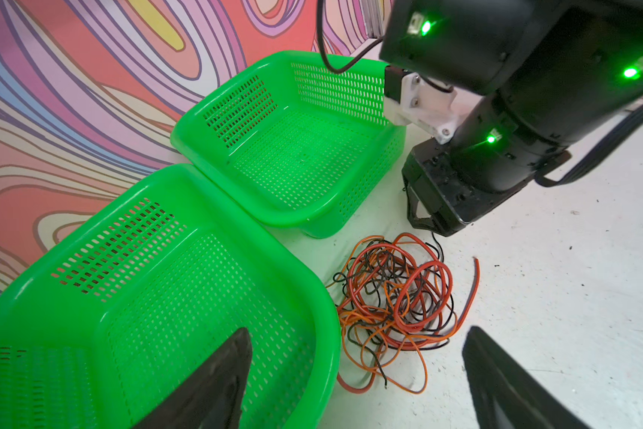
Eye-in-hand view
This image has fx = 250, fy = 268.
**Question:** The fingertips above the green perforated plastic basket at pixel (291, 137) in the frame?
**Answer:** No.

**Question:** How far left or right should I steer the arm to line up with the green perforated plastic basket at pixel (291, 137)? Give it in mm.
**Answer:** Best guess: 119 mm to the left.

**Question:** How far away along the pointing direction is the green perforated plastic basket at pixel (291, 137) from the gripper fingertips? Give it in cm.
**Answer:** That'd be 42.1 cm.

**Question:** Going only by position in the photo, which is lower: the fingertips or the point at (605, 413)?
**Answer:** In the photo, the point at (605, 413) appears lower than the fingertips.

